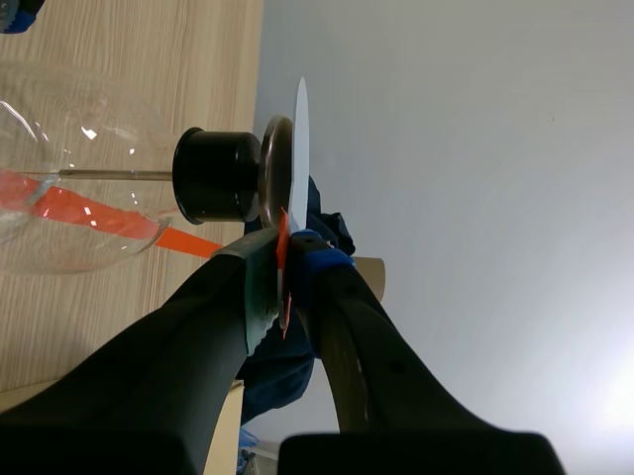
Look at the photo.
(1) What's the straight distance from the black stopper at pixel [215, 175] over to the spot at [413, 179]?
Solution: distance from the black stopper at pixel [215, 175] to the spot at [413, 179] is roughly 0.950 m
(2) How much is the distance from the spot at [158, 256] to the spot at [404, 191]?
Solution: A string stretched from the spot at [158, 256] to the spot at [404, 191] would measure 0.820 m.
(3) From where this photo was taken, how far away is the spot at [422, 246]?
Solution: The spot at [422, 246] appears at a camera distance of 1.144 m.
